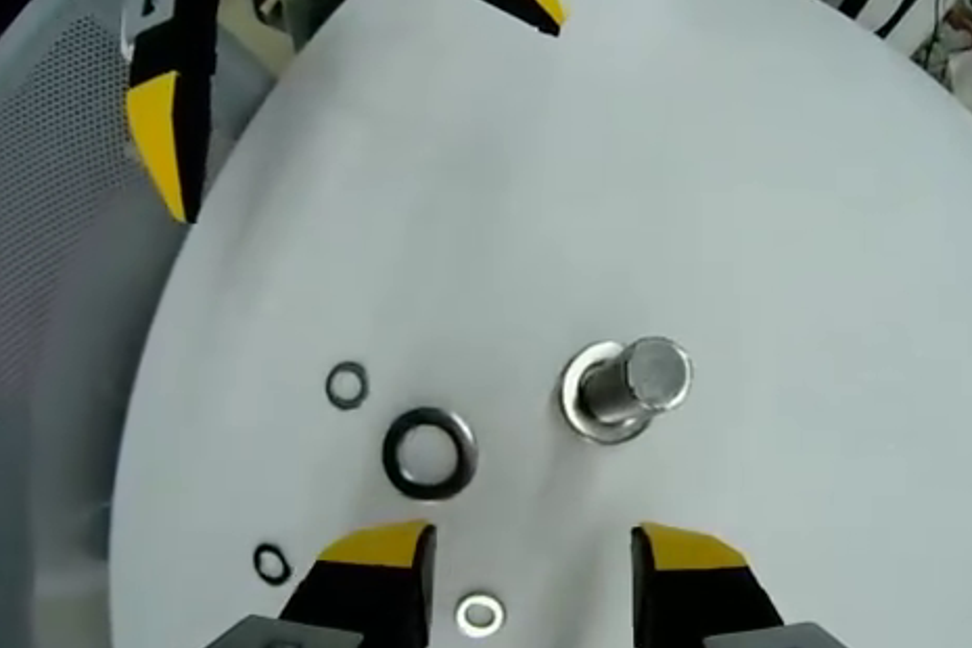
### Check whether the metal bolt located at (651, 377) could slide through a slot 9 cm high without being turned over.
yes

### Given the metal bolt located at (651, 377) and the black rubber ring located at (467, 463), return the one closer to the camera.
metal bolt

